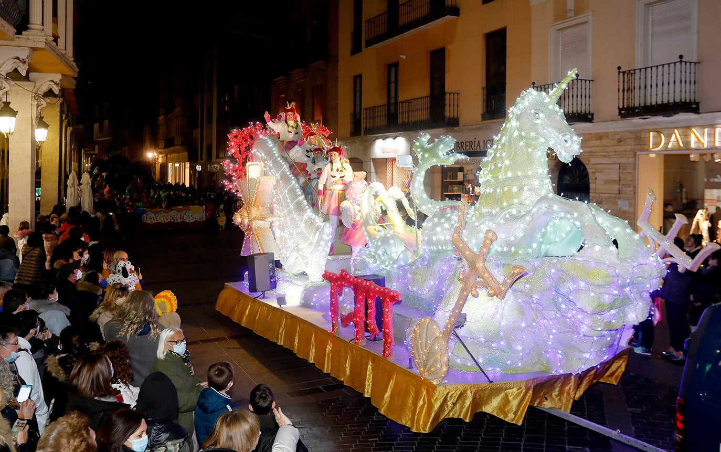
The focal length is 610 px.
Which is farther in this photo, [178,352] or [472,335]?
[472,335]

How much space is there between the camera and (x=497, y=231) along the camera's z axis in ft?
20.0

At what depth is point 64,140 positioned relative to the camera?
19.9 meters

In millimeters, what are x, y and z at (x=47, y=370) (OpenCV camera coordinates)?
(-2231, 1032, 4352)

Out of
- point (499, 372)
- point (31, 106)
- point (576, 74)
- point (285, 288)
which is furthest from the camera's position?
point (576, 74)

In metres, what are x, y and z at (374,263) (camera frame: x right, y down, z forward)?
(0.18, 0.48, 7.90)

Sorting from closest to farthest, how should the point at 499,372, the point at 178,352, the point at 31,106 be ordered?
the point at 178,352 → the point at 499,372 → the point at 31,106

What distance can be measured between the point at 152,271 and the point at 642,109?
37.9 ft

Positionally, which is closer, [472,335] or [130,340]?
[130,340]

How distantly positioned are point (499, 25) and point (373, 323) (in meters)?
13.1

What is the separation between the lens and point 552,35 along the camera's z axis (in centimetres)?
1525

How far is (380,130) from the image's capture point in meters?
22.1

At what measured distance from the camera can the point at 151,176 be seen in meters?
46.7

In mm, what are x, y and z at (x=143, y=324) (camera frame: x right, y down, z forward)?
(-1680, 764, 4727)

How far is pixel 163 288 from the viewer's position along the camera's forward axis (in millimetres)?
12555

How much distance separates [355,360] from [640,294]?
288cm

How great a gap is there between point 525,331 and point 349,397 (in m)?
2.04

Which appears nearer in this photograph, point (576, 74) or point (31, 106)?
point (31, 106)

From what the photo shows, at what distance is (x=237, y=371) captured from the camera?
734 centimetres

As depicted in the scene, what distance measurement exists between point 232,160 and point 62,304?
29364mm

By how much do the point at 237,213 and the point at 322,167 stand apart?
1.61 metres

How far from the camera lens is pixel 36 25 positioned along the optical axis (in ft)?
30.7

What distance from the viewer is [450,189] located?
18984mm
